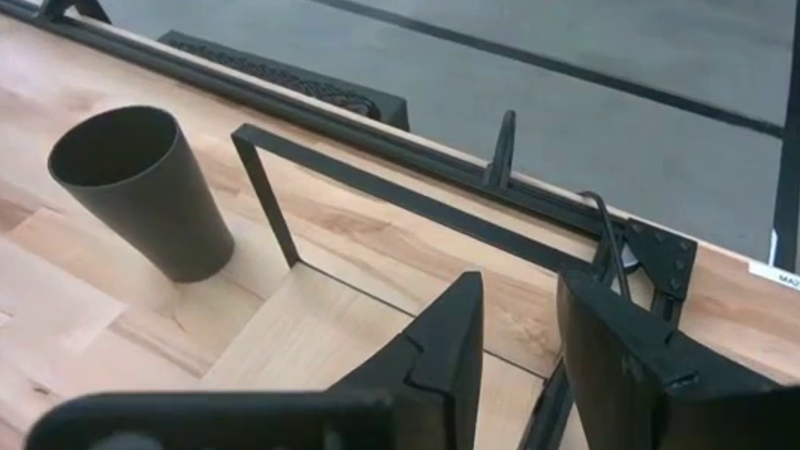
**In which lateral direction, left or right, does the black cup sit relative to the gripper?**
left

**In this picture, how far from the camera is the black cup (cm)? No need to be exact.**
36

